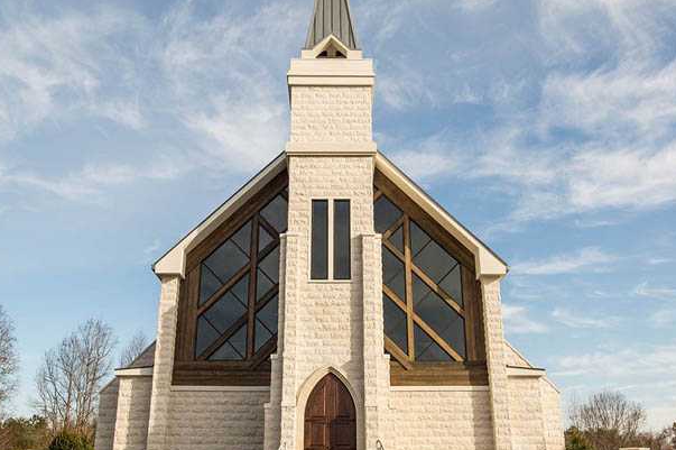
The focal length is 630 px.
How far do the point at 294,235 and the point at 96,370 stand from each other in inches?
1147

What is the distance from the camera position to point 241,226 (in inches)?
822

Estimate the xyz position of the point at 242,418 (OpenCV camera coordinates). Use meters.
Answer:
(-2.84, 5.75, 18.70)

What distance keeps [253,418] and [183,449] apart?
2.24 metres

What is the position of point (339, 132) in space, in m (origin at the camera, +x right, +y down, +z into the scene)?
(0.03, -3.02, 20.63)

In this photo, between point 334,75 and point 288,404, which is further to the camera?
point 334,75

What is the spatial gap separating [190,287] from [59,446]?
7.97 meters

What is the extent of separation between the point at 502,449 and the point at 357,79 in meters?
12.5

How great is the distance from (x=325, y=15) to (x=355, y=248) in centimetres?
982

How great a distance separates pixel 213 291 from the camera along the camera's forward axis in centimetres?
2016

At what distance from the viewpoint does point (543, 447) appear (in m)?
18.4

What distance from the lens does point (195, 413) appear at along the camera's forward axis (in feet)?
61.5

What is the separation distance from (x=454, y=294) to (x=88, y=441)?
11461 millimetres

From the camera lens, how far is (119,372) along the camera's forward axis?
19.3 m

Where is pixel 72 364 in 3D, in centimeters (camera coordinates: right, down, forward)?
(-1790, 937, 4220)

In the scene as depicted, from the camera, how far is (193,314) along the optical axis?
19.8 meters

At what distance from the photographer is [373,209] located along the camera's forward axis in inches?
810

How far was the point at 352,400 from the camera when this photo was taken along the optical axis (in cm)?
1750

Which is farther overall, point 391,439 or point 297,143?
point 297,143

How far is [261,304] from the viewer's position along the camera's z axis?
1974 centimetres
